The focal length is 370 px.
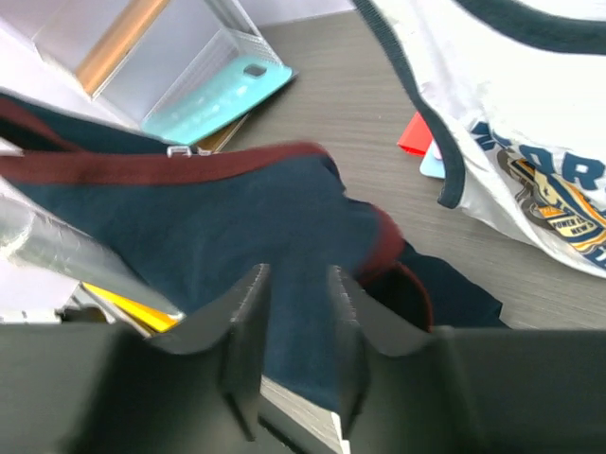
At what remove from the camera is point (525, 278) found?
37.4cm

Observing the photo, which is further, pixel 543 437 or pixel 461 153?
pixel 461 153

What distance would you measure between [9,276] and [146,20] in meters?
0.559

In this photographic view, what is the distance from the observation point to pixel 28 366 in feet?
0.105

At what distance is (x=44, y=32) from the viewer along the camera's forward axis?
2.222 ft

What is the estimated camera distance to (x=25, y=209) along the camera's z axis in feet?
0.524

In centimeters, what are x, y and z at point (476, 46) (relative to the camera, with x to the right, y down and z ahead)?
(8.6, -8.9, 18.2)

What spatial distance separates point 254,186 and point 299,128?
0.492 m

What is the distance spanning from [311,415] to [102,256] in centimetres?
33.3

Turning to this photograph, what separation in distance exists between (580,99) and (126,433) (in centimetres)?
21.8

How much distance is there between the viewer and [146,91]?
834 millimetres

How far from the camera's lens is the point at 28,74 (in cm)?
67.8

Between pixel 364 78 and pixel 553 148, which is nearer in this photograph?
pixel 553 148

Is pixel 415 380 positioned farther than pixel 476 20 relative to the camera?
No

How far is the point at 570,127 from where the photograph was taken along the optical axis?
189 mm

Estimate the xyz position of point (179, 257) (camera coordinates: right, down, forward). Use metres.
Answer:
(-0.067, 0.017, 0.198)

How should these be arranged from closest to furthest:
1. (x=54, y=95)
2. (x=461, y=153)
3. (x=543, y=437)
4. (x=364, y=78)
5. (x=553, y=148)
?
(x=543, y=437) → (x=553, y=148) → (x=461, y=153) → (x=364, y=78) → (x=54, y=95)

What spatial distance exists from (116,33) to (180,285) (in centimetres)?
65.1

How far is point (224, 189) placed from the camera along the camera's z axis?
0.198m

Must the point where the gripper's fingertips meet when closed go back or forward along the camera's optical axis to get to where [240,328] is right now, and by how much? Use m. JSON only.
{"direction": "back", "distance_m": 0.069}

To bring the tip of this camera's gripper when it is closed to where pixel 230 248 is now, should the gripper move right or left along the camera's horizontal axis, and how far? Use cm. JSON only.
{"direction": "left", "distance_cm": 3.6}

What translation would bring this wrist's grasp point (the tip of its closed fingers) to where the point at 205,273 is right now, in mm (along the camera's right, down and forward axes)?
(-50, 7, 50)

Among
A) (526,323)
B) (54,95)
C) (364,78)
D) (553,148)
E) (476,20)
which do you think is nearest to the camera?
(476,20)

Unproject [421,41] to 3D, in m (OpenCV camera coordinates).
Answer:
(0.064, -0.102, 0.202)

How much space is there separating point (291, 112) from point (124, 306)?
0.451 m

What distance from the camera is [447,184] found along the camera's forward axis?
316 mm

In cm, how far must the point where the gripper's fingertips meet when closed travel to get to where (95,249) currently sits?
10.9
